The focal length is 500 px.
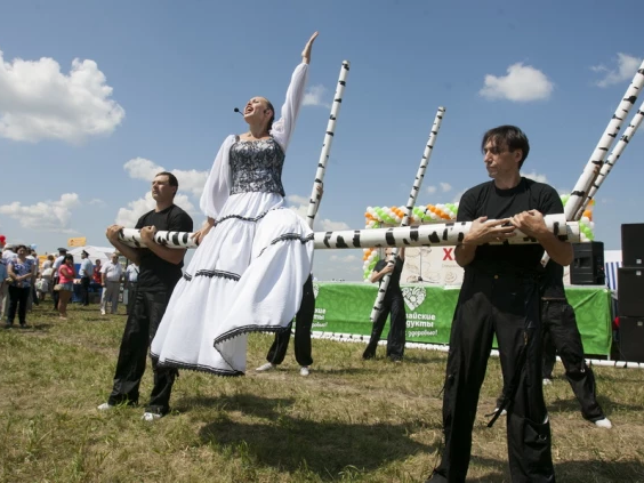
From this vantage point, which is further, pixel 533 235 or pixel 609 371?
pixel 609 371

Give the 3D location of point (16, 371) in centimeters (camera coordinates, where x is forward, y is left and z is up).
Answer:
(652, 397, -169)

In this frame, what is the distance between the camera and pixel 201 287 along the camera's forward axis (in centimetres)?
347

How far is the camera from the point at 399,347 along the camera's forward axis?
8685 mm

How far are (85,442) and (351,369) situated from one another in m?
4.54

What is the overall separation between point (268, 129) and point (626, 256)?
331 inches

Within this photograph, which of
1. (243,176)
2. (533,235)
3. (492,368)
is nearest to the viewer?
(533,235)

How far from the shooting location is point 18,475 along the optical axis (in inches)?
125

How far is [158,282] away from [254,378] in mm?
2333

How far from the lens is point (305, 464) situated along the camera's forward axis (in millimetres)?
3303

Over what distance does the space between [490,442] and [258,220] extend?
8.50 feet

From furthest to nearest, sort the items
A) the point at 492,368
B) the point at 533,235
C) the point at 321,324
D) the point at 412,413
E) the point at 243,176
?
the point at 321,324 → the point at 492,368 → the point at 412,413 → the point at 243,176 → the point at 533,235

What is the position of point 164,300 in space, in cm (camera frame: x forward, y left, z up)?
(476, 149, -57)

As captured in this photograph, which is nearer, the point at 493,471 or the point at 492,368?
the point at 493,471

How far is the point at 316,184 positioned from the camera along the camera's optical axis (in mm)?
7576

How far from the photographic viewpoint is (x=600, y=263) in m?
11.0

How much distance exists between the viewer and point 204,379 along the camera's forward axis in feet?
20.2

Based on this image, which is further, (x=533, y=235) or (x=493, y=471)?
(x=493, y=471)

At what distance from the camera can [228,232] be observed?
3600 mm

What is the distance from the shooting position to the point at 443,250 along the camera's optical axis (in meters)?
17.9

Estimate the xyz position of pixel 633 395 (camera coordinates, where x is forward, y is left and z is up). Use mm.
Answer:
(5921, -3741, -1852)

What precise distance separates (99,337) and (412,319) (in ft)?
23.3

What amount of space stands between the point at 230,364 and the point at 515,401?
5.71 feet
